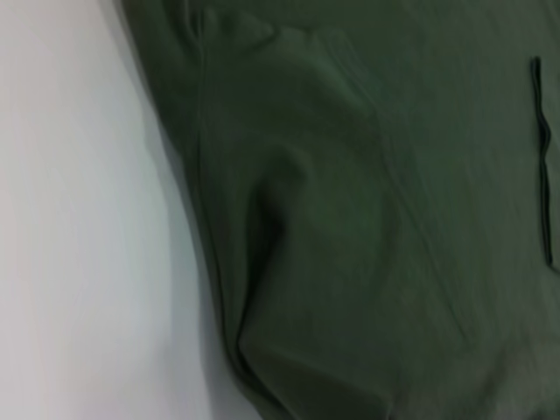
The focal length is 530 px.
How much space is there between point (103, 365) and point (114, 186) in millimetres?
61

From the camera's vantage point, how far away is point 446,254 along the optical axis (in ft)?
0.944

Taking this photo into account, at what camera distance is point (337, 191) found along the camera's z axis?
24.8cm

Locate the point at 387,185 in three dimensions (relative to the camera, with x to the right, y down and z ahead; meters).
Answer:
(0.058, -0.014, 0.274)

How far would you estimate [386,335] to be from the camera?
0.241 m

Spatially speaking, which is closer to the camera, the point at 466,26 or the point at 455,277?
the point at 455,277

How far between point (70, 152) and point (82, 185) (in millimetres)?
12

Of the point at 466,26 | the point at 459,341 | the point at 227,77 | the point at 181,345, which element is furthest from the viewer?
the point at 466,26

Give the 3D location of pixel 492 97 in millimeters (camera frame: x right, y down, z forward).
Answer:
(148, -79, 366)

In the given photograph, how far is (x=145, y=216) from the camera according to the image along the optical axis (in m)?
0.195

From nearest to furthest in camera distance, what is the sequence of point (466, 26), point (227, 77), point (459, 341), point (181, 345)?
point (181, 345) → point (227, 77) → point (459, 341) → point (466, 26)

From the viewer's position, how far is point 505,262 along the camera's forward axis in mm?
320

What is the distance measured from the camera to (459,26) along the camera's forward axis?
367mm

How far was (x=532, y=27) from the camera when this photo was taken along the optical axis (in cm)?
43.5

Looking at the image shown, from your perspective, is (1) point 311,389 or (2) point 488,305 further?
(2) point 488,305

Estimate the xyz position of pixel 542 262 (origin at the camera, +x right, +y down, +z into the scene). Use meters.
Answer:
(0.172, 0.032, 0.346)

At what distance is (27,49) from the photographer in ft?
0.610

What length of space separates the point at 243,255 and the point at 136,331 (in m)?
0.046

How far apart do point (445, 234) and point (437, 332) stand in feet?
0.183

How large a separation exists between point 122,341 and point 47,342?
0.024 m

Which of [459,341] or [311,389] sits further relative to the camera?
[459,341]

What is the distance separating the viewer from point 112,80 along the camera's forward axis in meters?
0.202

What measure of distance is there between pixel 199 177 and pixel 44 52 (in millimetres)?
69
